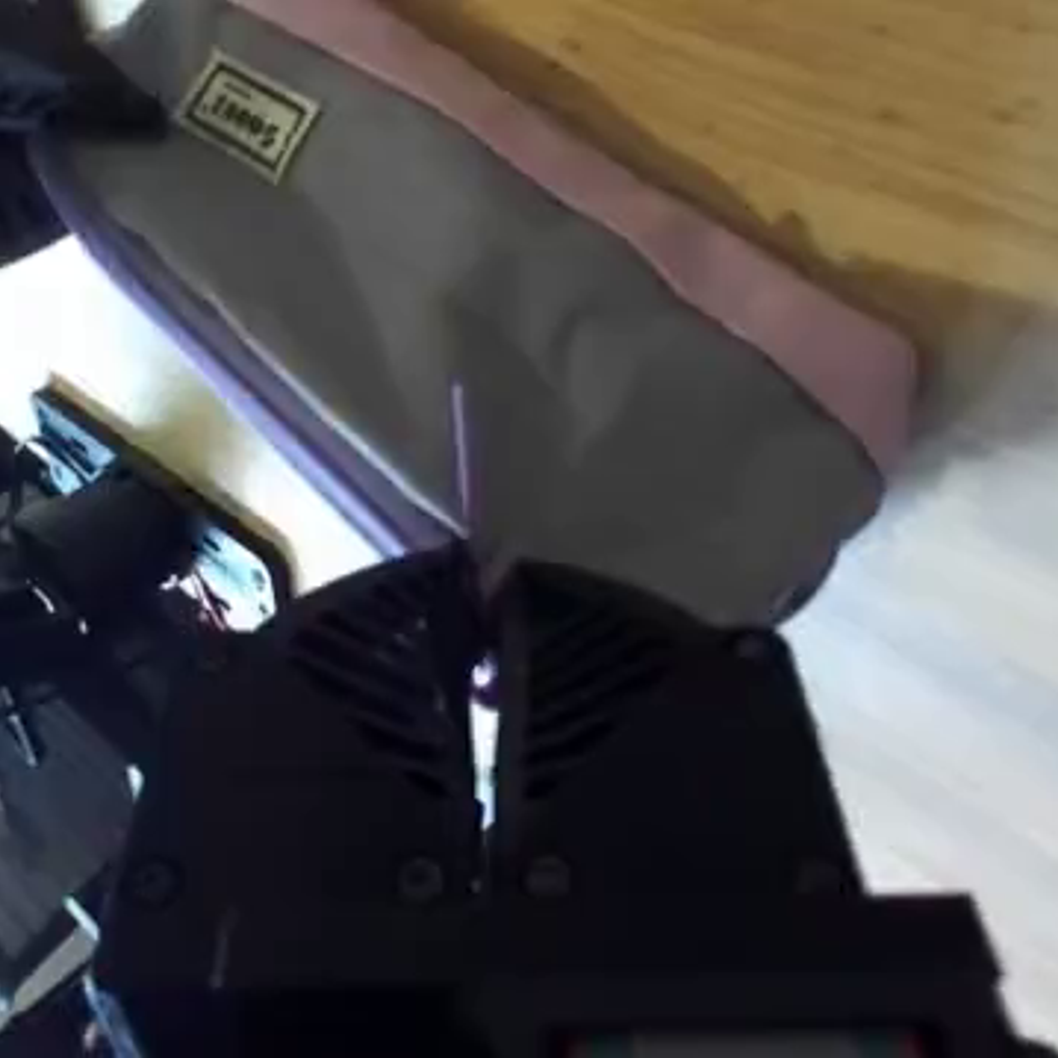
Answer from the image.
> What is the distance between the camera and the small sewn label at (249, 116)?
roughly 10in
